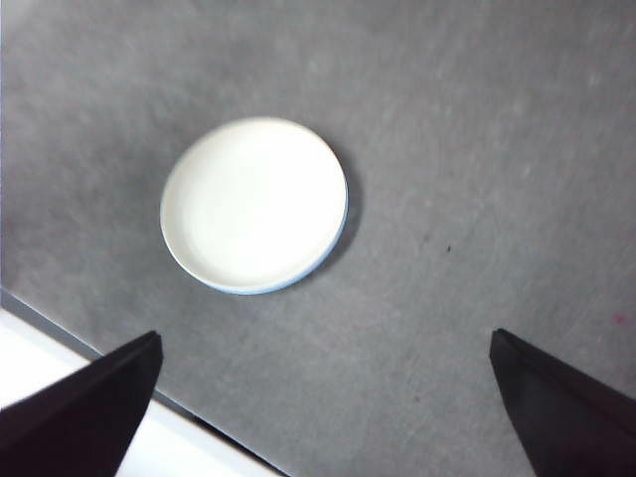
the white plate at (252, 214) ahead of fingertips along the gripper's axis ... 0.369 metres
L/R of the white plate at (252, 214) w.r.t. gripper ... left
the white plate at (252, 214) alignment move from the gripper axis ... left by 0.081 metres and down by 0.084 metres
